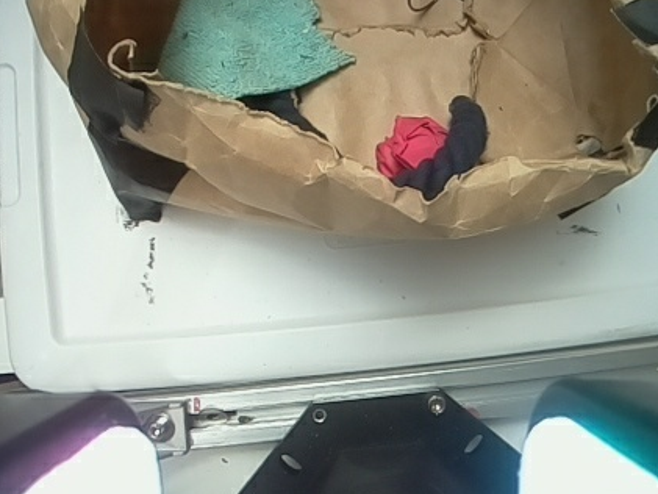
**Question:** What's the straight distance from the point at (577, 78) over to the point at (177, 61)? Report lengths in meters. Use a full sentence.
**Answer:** The real-world distance between the point at (577, 78) and the point at (177, 61) is approximately 0.215 m.

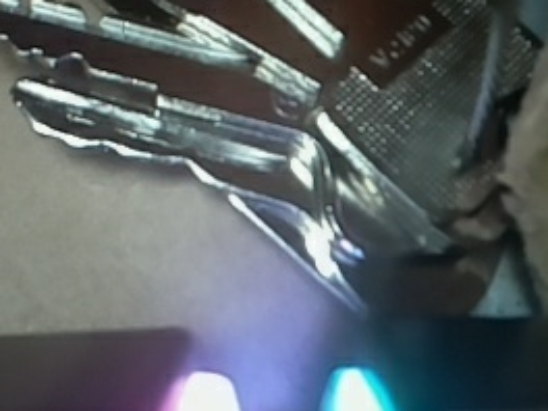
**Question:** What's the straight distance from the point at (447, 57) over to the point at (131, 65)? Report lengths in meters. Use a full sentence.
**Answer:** The real-world distance between the point at (447, 57) and the point at (131, 65) is approximately 0.034 m.

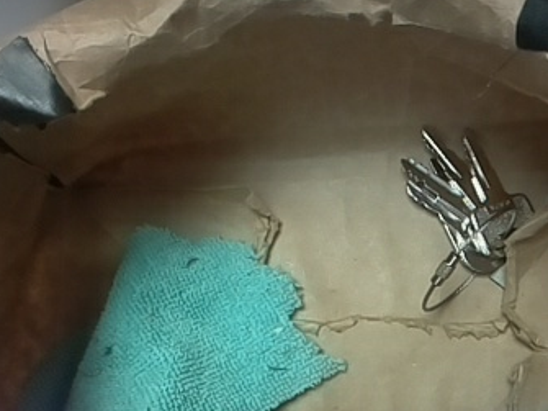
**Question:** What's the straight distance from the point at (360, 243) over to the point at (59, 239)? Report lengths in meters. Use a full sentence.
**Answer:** The real-world distance between the point at (360, 243) and the point at (59, 239) is approximately 0.131 m.

